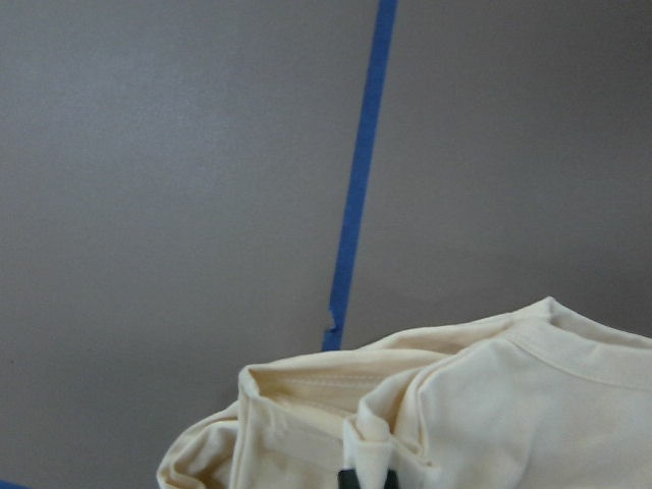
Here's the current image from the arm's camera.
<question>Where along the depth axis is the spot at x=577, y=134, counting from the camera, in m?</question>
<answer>0.242 metres</answer>
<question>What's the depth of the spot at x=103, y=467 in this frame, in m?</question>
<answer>0.266 metres</answer>
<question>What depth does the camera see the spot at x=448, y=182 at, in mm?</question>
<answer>250 millimetres</answer>
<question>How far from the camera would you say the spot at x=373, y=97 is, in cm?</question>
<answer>25.7 centimetres</answer>
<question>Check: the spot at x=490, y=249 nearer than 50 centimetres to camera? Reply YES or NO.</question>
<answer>YES</answer>
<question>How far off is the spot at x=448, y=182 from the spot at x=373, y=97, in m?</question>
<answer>0.062 metres</answer>
